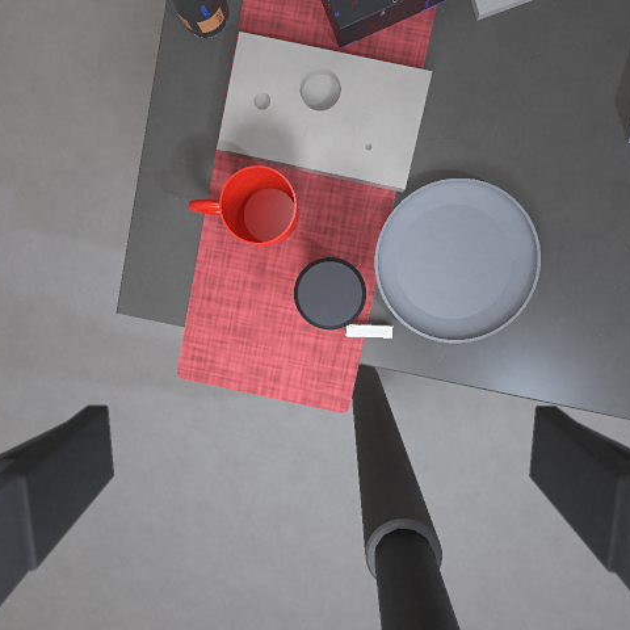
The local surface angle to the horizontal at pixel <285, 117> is 0°.
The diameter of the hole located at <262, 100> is 0.018 m.
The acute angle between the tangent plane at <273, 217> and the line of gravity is 90°.
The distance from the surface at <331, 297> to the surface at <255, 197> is 0.184 m.
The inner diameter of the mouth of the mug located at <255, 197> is 0.072 m.
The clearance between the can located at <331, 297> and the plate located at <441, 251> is 0.017 m.
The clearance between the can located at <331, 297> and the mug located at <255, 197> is 0.040 m.
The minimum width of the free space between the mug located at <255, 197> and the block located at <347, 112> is 0.023 m.
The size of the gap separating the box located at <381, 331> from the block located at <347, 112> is 0.150 m.
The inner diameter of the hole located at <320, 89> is 0.044 m.
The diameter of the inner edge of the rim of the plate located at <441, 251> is 0.173 m.
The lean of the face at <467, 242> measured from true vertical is 90°.
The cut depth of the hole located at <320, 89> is 0.016 m.
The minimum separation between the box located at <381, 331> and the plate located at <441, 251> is 0.010 m.
